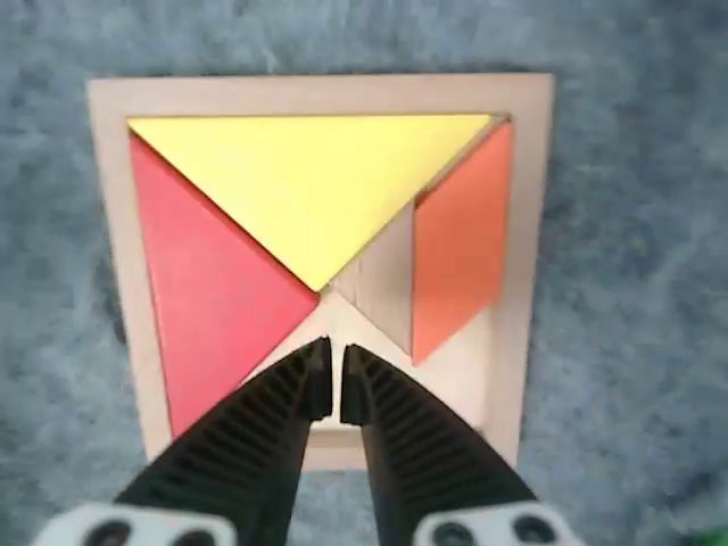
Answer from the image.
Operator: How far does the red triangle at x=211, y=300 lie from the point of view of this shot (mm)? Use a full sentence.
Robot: The distance between the lens and the red triangle at x=211, y=300 is 155 millimeters.
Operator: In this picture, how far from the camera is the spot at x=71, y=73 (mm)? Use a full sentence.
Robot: Looking through the camera, the spot at x=71, y=73 is about 146 millimeters away.
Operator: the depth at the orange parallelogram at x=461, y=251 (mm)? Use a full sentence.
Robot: Relative to the camera, the orange parallelogram at x=461, y=251 sits at a depth of 148 millimeters.
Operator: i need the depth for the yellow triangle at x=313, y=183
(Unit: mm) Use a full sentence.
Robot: The yellow triangle at x=313, y=183 sits 145 millimeters from the camera.
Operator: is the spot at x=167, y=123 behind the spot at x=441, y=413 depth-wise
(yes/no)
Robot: yes
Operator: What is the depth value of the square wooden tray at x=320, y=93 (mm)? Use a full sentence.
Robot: The distance between the lens and the square wooden tray at x=320, y=93 is 141 millimeters.
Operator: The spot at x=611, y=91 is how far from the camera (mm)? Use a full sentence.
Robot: From the viewpoint of this photo, the spot at x=611, y=91 is 142 millimeters away.
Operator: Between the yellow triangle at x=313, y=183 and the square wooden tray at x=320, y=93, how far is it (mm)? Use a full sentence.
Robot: From the square wooden tray at x=320, y=93 to the yellow triangle at x=313, y=183 it is 24 millimeters.
